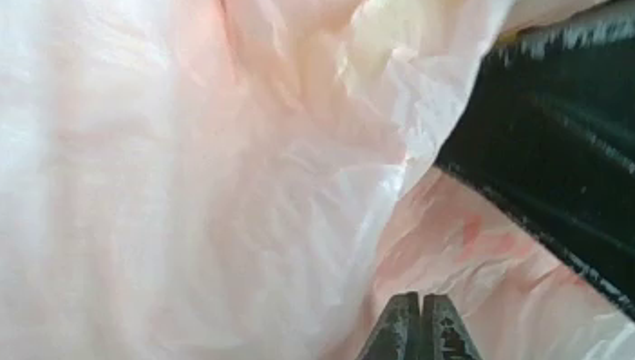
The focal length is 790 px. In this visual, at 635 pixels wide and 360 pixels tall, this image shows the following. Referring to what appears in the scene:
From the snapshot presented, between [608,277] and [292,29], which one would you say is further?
[292,29]

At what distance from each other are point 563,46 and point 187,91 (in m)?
0.09

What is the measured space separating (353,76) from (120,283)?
0.07m

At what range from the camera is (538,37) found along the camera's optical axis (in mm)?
145

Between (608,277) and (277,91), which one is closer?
(608,277)

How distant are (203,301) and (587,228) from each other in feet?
0.29

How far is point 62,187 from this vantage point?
0.19 meters

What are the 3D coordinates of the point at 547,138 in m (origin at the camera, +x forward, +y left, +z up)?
(0.149, -0.045, 0.008)

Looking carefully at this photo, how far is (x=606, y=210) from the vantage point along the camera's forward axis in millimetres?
145

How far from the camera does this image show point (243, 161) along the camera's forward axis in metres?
0.19

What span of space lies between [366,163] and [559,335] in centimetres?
7.7

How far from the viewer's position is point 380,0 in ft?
0.60

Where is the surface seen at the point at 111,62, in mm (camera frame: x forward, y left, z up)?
(190, 46, 27)

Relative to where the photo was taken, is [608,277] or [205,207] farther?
[205,207]

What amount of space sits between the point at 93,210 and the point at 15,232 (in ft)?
0.06

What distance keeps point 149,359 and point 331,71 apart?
0.08 meters

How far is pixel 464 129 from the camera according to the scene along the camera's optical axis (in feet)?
0.53

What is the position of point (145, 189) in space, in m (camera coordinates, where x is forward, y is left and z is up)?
(0.190, 0.039, -0.002)

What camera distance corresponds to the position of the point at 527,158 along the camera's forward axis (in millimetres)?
154

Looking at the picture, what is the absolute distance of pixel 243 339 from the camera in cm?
18.1

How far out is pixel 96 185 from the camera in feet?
0.63
